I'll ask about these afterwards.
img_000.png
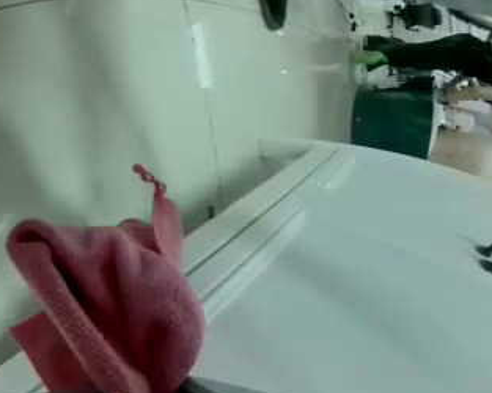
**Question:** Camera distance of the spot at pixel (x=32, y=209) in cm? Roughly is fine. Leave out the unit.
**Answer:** 22

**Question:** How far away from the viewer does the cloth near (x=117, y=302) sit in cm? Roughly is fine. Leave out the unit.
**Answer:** 8

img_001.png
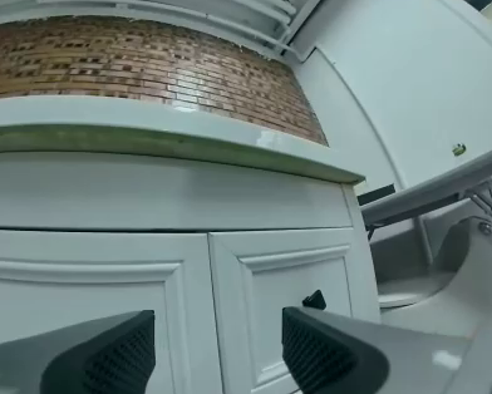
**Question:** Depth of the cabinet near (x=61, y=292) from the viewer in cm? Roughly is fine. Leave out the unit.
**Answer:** 11

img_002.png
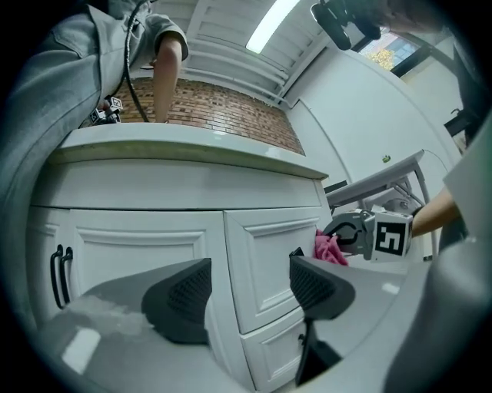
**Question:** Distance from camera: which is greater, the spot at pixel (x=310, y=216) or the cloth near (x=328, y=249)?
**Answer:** spot at pixel (x=310, y=216)

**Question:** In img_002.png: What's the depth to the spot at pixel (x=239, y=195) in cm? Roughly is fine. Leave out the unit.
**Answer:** 21

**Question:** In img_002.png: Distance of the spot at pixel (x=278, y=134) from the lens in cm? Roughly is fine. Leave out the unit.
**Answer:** 125

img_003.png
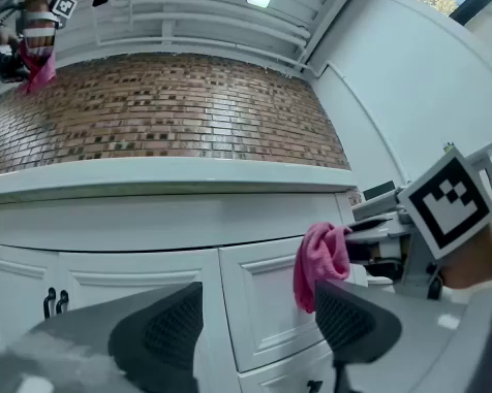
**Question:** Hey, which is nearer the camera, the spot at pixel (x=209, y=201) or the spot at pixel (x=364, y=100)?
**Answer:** spot at pixel (x=209, y=201)

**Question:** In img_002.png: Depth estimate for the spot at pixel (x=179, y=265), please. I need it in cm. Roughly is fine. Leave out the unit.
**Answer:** 7

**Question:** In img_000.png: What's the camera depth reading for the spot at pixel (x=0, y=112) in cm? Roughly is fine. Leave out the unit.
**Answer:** 18

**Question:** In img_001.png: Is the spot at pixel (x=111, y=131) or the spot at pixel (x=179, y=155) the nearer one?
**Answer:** spot at pixel (x=111, y=131)

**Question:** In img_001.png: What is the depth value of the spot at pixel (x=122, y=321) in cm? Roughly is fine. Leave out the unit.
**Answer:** 6

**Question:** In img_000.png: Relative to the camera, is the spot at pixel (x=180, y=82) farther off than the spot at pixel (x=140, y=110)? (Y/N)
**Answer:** Y

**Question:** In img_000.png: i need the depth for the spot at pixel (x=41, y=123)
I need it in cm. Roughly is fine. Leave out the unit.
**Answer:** 22

